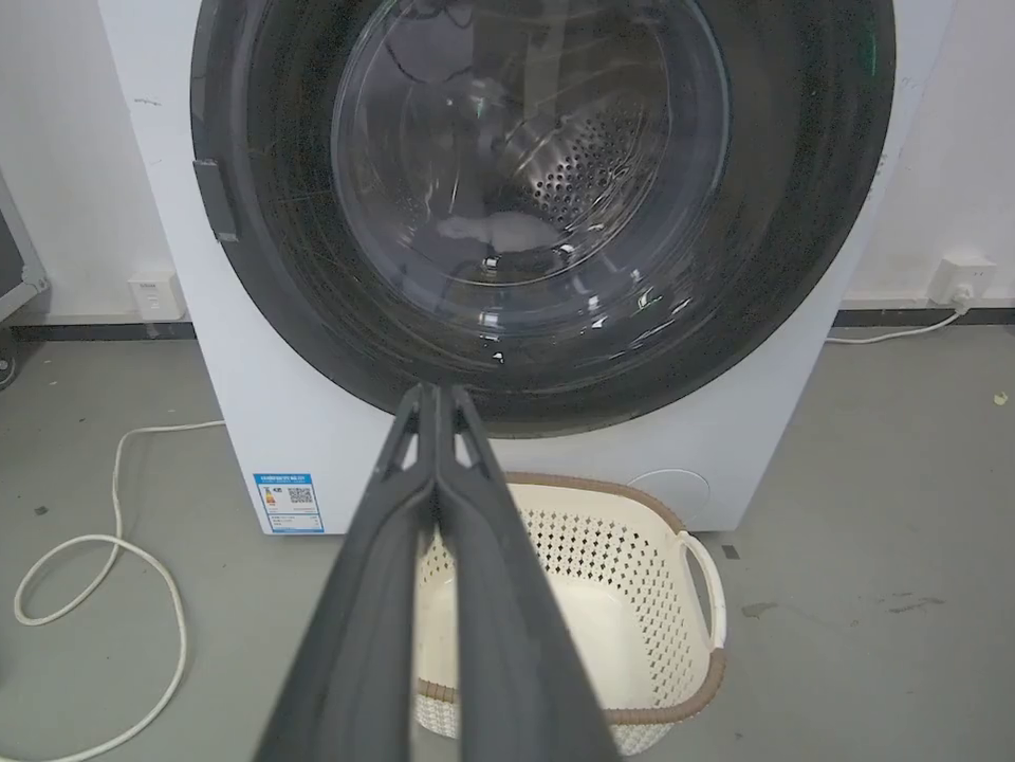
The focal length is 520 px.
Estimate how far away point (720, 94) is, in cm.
38.2
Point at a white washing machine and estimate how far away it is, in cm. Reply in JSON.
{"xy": [523, 199], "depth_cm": 45.8}
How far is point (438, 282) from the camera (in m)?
0.50
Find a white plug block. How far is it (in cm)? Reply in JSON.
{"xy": [965, 271], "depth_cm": 99.4}
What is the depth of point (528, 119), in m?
0.42
